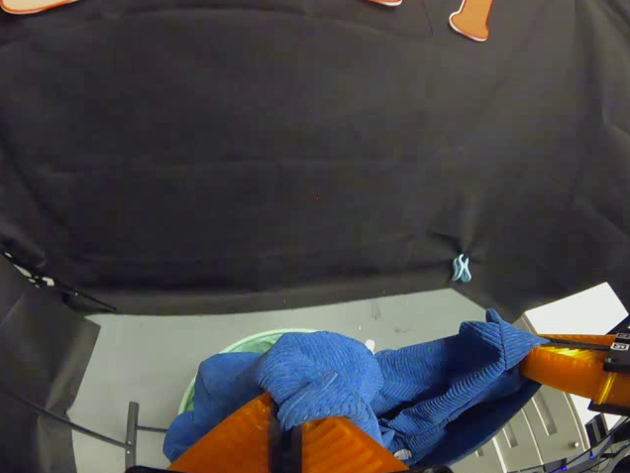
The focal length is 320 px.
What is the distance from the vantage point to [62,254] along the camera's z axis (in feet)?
2.071

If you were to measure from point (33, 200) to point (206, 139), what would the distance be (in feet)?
1.435

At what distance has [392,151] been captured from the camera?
73.0cm

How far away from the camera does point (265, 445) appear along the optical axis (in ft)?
0.287

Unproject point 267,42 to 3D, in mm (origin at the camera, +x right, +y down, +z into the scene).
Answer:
(-71, -379, 442)

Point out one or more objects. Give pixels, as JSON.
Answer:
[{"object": "blue ribbed garment", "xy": [390, 383]}, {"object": "cabinet", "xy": [538, 428]}]

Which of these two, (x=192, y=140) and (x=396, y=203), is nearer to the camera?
(x=192, y=140)

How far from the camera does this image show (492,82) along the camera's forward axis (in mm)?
648

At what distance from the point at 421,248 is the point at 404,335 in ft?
1.208

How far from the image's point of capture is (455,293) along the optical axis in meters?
1.310

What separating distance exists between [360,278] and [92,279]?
2.900 ft

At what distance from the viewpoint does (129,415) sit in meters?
0.647

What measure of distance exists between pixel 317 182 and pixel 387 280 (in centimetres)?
62.2

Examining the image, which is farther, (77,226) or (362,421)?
(77,226)

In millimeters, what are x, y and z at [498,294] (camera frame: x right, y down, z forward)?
(785, 261, 1162)

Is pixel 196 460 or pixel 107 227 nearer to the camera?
pixel 196 460

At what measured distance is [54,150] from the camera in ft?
1.445

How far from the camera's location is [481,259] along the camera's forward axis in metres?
1.197
